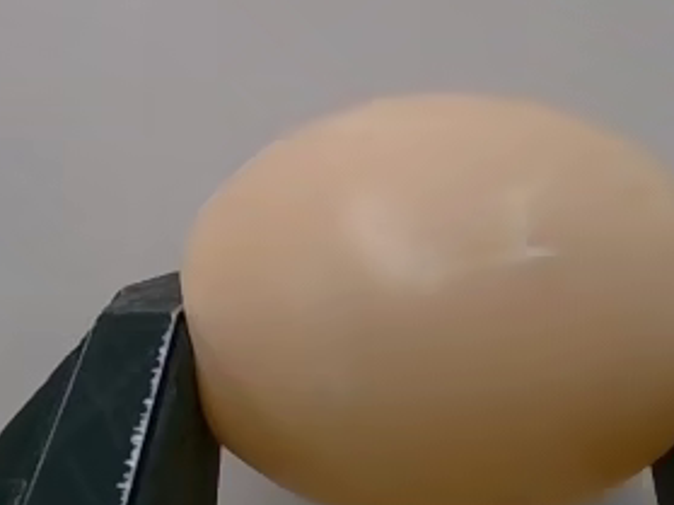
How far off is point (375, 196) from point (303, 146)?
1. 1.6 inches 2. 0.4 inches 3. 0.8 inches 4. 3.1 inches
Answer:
2
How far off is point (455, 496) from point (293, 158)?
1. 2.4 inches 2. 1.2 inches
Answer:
2
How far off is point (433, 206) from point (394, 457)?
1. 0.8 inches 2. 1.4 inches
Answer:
1
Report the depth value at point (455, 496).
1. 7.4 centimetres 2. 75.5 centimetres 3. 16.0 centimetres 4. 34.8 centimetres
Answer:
1
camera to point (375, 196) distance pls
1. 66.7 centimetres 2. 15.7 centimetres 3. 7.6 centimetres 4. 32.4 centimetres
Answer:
3
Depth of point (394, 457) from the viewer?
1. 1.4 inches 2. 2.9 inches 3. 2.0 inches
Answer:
2
